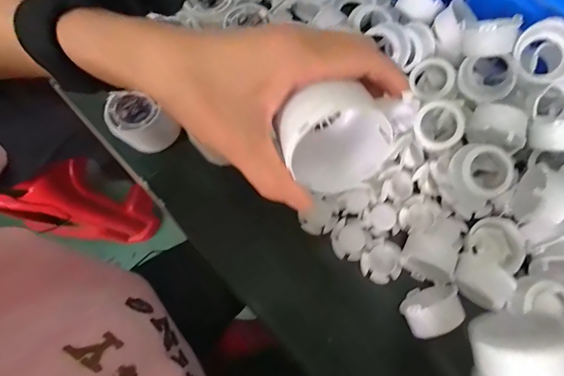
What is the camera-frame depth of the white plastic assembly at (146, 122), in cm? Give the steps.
Opposite edges: (106, 100), (174, 143)
Actual span parallel to the image plane ≈ 8.5 cm
Span in pixels = √((174 − 106)² + (143 − 100)²) = 80 px
Focal length ≈ 340 px
Distance from the camera = focal length × actual span / span in pixels = 340 × 8.5 / 80 = 36.1 cm
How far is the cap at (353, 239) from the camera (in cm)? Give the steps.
Opposite edges: (352, 218), (352, 261)
Actual span parallel to the image plane ≈ 4.4 cm
Span in pixels = 261 − 218 = 43 px
Distance from the camera = focal length × actual span / span in pixels = 340 × 4.4 / 43 = 34.8 cm
